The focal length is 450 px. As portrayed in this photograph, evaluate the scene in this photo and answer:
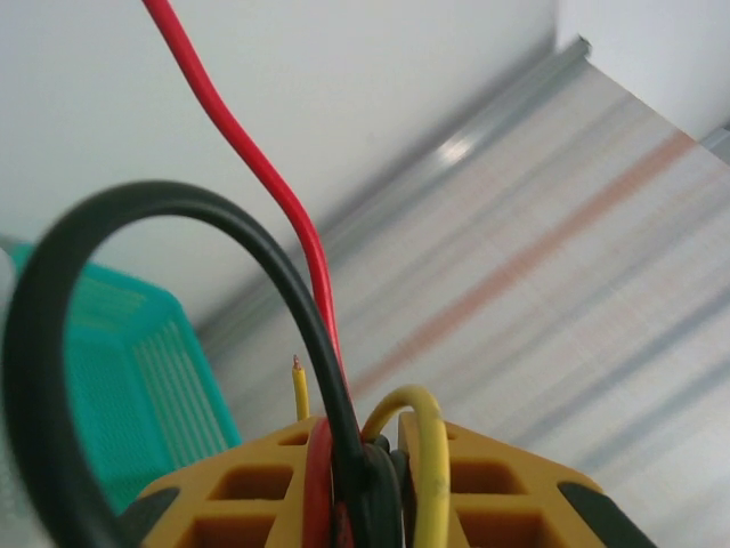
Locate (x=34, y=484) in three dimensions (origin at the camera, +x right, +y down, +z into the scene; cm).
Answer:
(-2.7, 1.8, 3.6)

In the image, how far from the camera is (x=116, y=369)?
653 millimetres

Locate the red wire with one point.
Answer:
(253, 153)

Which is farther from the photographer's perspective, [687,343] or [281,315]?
[281,315]

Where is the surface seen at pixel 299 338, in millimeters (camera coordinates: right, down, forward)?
(-119, 132, 871)

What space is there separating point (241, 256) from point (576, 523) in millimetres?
841

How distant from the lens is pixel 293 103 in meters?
0.65

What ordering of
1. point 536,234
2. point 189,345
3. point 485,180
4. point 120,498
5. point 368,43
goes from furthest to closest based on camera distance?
point 485,180 → point 536,234 → point 189,345 → point 368,43 → point 120,498

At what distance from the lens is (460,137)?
0.85 meters

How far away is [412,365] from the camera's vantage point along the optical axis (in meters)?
0.78

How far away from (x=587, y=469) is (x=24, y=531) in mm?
676

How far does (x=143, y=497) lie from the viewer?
62mm

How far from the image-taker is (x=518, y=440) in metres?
0.69

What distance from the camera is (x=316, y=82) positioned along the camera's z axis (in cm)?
64.0

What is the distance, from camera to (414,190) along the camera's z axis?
33.97 inches

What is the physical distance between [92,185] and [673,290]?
849mm

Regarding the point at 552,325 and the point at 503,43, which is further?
the point at 503,43

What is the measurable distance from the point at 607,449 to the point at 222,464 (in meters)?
0.73
